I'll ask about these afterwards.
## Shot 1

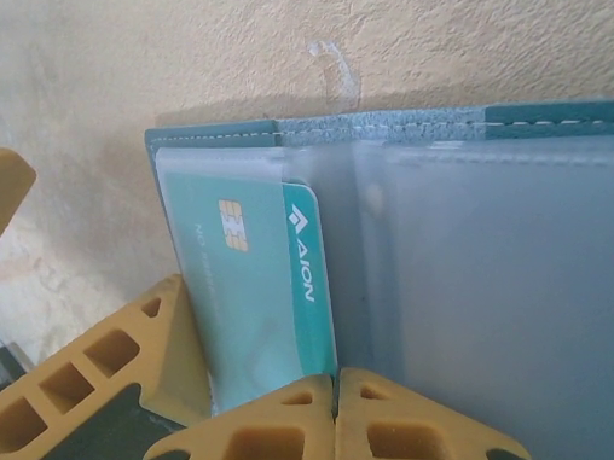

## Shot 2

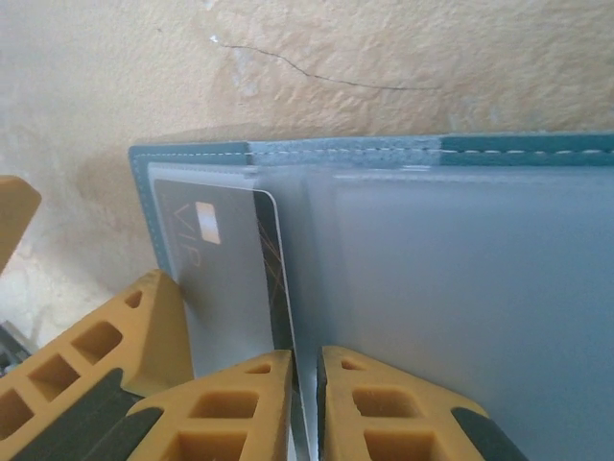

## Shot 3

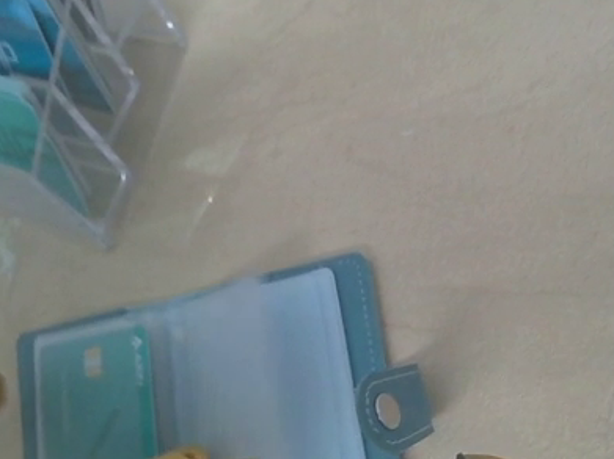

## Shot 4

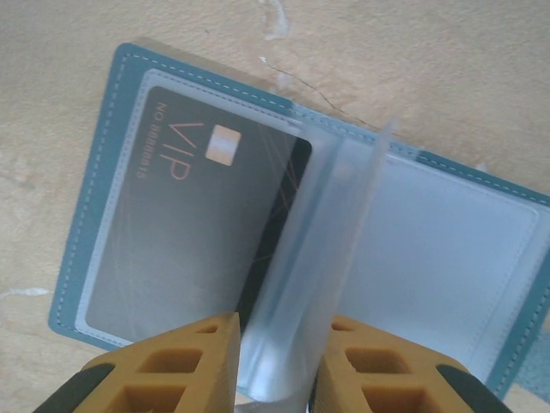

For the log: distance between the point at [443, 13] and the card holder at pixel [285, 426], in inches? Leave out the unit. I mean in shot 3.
6.2

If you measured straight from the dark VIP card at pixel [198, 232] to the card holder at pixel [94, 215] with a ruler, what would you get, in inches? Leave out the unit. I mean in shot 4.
1.5

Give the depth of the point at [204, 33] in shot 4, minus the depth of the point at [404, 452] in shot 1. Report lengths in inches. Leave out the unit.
1.4

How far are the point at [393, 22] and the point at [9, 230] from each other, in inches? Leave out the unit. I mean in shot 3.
7.7

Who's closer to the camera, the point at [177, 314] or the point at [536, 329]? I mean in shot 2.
point at [536, 329]

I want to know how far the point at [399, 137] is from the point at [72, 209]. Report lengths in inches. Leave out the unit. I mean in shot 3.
5.3

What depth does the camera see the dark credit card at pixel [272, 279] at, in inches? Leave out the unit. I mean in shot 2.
3.8

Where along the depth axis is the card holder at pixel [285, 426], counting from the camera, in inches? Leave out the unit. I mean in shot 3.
8.4

